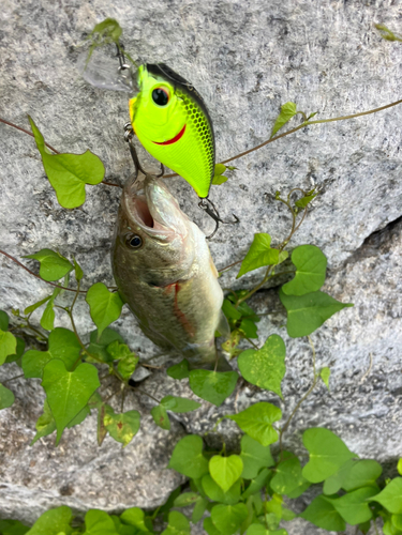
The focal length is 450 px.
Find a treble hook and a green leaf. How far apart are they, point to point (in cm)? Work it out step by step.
Treble hook: at (134, 152), depth ≈ 19.5 cm
Green leaf: at (69, 171), depth ≈ 20.3 cm
Offset across the image ≈ 3.2 cm
Depth offset = 20.3 - 19.5 = 0.8 cm
Distance = √(offset across the image² + depth offset²) = √(3.2² + 0.8²) = 3.3 cm
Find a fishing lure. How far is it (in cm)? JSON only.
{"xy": [164, 120], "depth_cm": 17.3}
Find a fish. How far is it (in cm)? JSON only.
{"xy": [167, 274], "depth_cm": 22.5}
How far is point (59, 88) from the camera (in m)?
0.22
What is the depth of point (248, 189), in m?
0.26
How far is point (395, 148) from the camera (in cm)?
25.7
